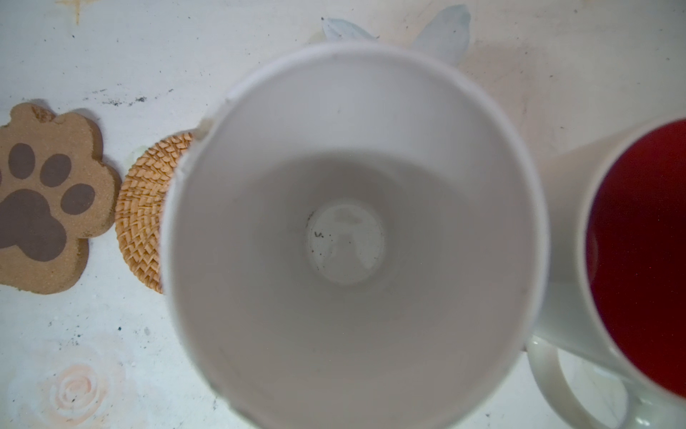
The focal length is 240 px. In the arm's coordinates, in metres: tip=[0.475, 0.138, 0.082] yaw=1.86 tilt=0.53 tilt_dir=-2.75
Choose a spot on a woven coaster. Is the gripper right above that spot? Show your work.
Woven coaster: at (146, 181)
Where the gripper would land: (339, 313)
Error right in the picture ~ -0.135 m
Error up in the picture ~ 0.086 m
Picture right, in the arm's axes = (cos(yaw), sin(yaw)) = (cos(1.86), sin(1.86)) = (-0.285, 0.958)
Picture up, in the arm's axes = (-sin(yaw), cos(yaw)) = (-0.958, -0.285)
Move = error right * picture right + error up * picture up = -0.135 * (-0.285, 0.958) + 0.086 * (-0.958, -0.285) = (-0.044, -0.154) m
Goal = tip + move = (0.475, 0.138) + (-0.044, -0.154) = (0.431, -0.016) m
Length of the move = sqrt((-0.044)**2 + (-0.154)**2) = 0.160 m
Lined up (within 0.02 m)? 0.160 >= 0.02, so no
